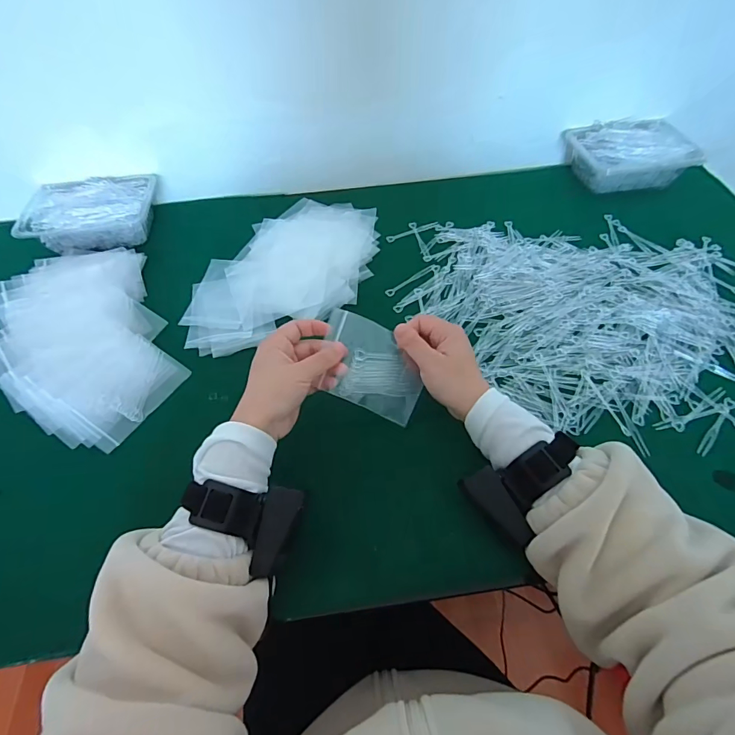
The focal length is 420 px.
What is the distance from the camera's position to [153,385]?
47.1cm

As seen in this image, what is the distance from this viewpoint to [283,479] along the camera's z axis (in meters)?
0.505

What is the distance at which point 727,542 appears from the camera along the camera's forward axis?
300 mm

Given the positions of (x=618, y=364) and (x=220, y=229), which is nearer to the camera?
(x=618, y=364)

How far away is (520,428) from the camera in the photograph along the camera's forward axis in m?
0.353

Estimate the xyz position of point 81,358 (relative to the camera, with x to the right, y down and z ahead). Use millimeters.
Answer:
(-326, -11, 473)

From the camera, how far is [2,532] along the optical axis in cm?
55.2

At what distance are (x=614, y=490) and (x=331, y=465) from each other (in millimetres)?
314

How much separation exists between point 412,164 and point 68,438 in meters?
0.753

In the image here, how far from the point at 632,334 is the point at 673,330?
48 mm

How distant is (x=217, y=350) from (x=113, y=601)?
0.907 ft

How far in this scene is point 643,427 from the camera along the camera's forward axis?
0.431m

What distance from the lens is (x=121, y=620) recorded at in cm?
28.1

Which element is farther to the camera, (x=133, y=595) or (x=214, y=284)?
(x=214, y=284)

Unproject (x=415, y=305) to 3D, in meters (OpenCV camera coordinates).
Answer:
(0.062, -0.081, 0.540)

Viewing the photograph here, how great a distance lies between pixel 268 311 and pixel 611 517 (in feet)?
1.373

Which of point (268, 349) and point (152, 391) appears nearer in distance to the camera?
point (268, 349)

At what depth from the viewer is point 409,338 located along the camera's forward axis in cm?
39.9

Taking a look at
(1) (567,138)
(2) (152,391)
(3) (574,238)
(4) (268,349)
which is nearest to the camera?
(4) (268,349)

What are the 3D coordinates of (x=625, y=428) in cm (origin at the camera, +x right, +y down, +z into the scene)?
(26.6, 6.3, 42.9)

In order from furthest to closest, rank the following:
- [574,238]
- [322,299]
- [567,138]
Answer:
[567,138] → [574,238] → [322,299]

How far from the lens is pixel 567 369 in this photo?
18.62 inches

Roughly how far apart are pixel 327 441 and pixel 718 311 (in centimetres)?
50.5
